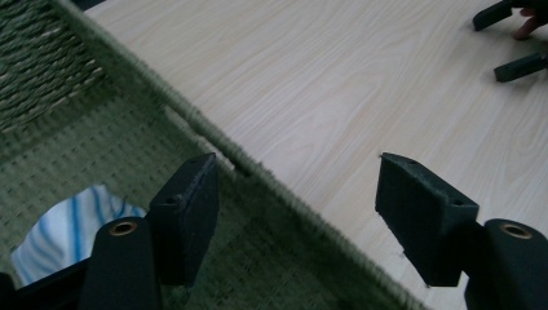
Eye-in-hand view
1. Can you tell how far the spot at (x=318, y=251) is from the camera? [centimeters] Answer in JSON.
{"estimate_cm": 15.3}
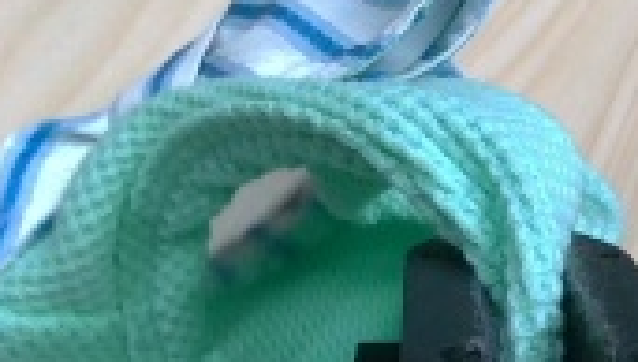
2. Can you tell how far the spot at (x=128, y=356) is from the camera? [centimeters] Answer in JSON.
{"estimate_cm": 13.1}
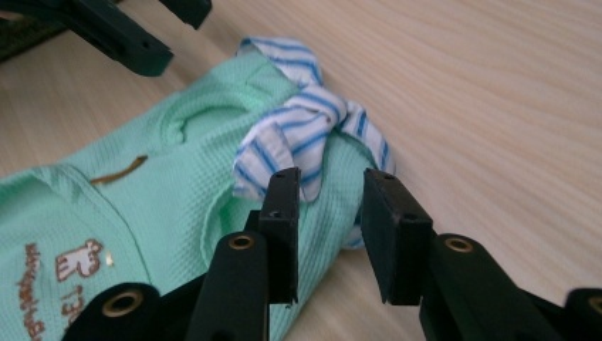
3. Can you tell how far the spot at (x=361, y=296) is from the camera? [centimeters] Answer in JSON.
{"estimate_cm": 14.0}
